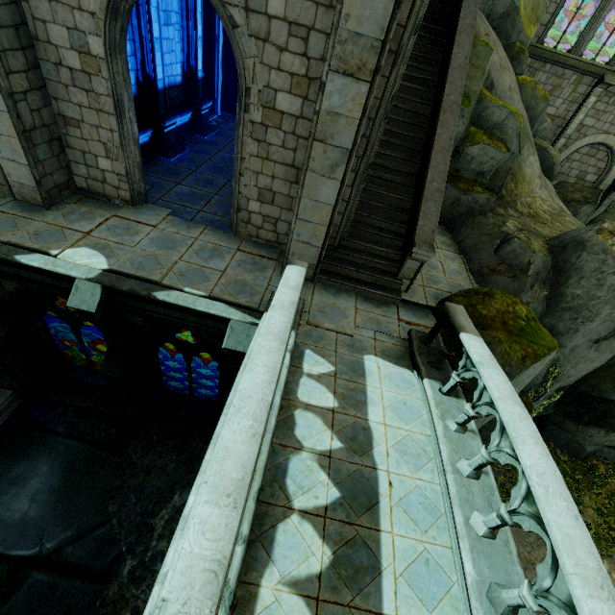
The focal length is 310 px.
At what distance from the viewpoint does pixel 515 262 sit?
898 cm

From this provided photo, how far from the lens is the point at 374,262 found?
25.6ft

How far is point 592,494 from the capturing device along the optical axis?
11422 mm

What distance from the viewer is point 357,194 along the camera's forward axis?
23.0 feet

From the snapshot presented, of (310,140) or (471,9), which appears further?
(471,9)

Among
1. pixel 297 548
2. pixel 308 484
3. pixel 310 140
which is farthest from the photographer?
pixel 310 140

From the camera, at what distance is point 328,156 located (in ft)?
18.6

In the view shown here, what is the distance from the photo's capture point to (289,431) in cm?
443

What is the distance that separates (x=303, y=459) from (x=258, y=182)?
6.02 metres

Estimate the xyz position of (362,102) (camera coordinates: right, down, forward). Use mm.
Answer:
(909, -3375, 5059)

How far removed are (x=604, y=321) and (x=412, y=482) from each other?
27.2ft

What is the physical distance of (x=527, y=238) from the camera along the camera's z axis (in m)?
9.10

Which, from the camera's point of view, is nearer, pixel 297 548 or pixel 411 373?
pixel 297 548

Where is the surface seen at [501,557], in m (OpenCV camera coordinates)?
(2.24, 2.89, 3.55)

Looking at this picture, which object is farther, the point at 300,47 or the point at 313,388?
the point at 300,47

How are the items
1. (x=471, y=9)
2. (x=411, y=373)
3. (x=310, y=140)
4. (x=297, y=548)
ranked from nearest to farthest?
(x=297, y=548)
(x=310, y=140)
(x=411, y=373)
(x=471, y=9)

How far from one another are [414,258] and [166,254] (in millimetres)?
5782

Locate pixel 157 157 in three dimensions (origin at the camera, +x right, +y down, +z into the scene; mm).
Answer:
(-5204, -5204, 10641)

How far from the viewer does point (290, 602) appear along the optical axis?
3.10m

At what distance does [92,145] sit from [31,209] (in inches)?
82.5

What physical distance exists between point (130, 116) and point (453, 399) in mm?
8941

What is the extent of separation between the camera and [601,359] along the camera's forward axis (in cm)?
963

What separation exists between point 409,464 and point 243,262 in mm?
5555
